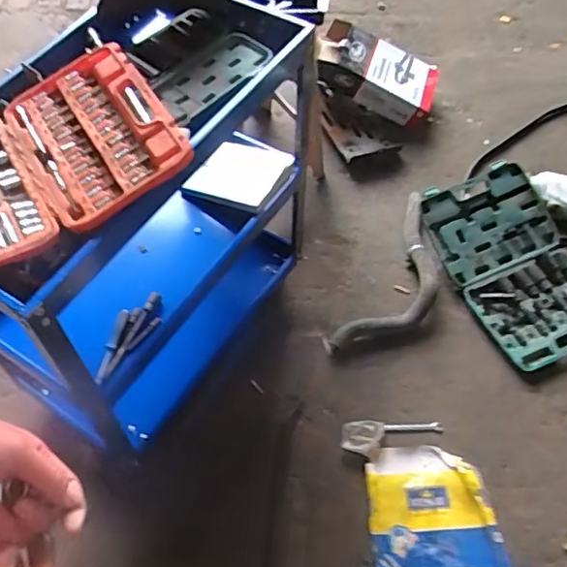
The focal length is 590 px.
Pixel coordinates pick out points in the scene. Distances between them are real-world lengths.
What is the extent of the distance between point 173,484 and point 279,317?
0.466m

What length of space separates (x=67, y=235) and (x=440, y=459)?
90.4 cm

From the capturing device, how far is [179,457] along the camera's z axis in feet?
4.188

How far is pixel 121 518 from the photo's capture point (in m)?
1.201

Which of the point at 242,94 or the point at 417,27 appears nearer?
the point at 242,94

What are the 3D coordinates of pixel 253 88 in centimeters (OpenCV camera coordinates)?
(-4.9, -31.2, 94.3)

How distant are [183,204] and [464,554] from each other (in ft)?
2.924

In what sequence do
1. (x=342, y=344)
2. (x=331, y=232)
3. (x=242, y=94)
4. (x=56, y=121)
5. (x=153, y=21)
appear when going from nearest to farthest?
(x=56, y=121) → (x=242, y=94) → (x=153, y=21) → (x=342, y=344) → (x=331, y=232)

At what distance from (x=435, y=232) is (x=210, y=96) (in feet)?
2.620

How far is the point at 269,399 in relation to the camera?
1351mm

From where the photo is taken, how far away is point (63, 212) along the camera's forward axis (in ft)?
2.419

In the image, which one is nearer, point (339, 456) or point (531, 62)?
point (339, 456)

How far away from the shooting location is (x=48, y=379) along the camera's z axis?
3.272 feet

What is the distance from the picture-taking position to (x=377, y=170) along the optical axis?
1735 mm

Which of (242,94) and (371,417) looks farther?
(371,417)

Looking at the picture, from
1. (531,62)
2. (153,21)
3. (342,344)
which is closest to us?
(153,21)

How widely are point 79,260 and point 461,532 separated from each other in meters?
0.919

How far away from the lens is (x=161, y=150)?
76.0 centimetres

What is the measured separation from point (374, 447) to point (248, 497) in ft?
0.947

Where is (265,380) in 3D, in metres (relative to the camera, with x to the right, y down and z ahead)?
(-0.044, 0.226, 1.370)

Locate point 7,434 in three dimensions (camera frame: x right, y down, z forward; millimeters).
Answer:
(-180, 99, 372)

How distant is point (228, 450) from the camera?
1292 millimetres

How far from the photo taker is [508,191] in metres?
1.580
